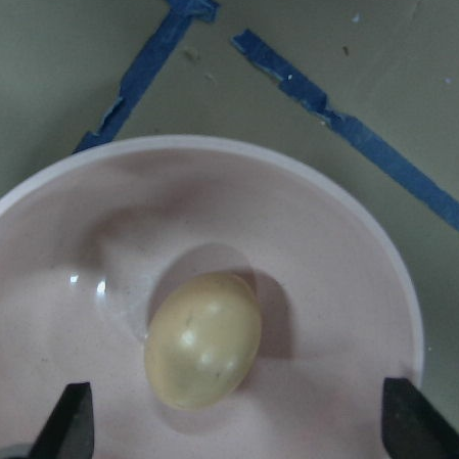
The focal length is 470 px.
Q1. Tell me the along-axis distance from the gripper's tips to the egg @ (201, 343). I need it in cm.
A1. 1.4 cm

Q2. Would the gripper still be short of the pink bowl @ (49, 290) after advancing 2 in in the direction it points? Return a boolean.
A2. false

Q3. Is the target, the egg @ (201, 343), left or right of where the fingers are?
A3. left

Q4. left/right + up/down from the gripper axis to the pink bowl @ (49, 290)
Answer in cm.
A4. left 7.0 cm, up 2.8 cm

